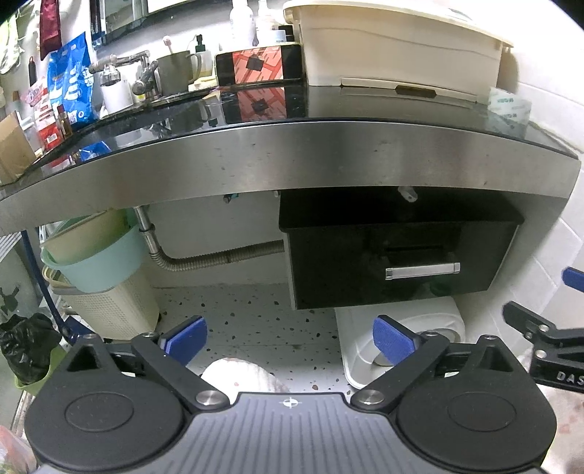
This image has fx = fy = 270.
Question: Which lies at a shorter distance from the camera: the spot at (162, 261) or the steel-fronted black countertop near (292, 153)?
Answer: the steel-fronted black countertop near (292, 153)

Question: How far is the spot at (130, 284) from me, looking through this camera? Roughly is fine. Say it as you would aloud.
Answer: seventy-five centimetres

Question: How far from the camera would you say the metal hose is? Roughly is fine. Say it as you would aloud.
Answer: seventy-three centimetres

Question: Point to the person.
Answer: not found

